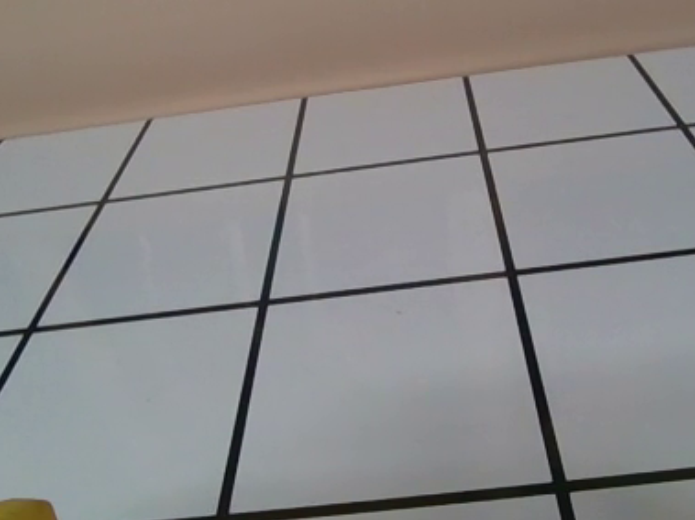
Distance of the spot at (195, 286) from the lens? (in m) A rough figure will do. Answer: Maybe 0.31 m.
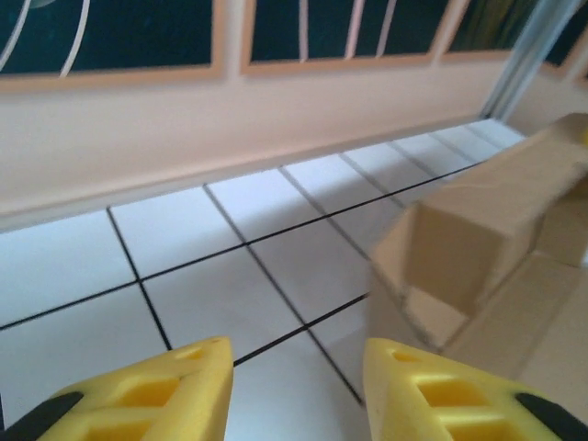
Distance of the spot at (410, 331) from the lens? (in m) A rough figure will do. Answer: Maybe 0.17 m.
